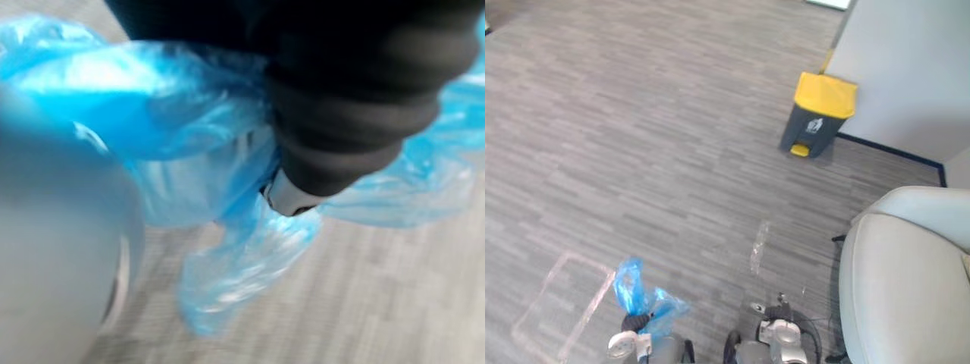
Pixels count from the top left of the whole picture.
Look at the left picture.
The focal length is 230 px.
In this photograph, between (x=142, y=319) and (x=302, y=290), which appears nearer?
(x=142, y=319)

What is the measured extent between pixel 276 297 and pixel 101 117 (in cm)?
71.9

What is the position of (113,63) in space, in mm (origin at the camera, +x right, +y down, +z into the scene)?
(-39, -35, 65)

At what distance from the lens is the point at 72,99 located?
0.225 ft

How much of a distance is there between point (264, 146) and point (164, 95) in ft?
0.118

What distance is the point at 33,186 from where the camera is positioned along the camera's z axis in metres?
0.074

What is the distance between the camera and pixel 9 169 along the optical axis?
67 mm

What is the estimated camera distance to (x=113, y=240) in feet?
0.414

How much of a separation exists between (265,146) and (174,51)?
39 mm

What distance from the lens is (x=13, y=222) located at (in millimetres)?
83

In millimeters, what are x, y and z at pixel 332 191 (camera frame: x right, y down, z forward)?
(24, 1, 66)

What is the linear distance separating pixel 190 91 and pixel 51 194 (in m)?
0.059

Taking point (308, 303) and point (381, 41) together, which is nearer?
point (381, 41)

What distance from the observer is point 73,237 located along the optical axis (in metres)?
0.113

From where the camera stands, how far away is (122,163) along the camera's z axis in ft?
0.315

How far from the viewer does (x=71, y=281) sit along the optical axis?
4.71 inches

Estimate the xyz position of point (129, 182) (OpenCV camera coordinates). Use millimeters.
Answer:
(-54, -3, 103)

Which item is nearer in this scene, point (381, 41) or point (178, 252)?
point (381, 41)

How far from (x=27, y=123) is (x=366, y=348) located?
3.719ft

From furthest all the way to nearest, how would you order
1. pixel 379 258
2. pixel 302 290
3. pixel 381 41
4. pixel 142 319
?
pixel 379 258
pixel 302 290
pixel 142 319
pixel 381 41

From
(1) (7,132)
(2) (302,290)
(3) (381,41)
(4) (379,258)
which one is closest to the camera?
(3) (381,41)

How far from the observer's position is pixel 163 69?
65 mm
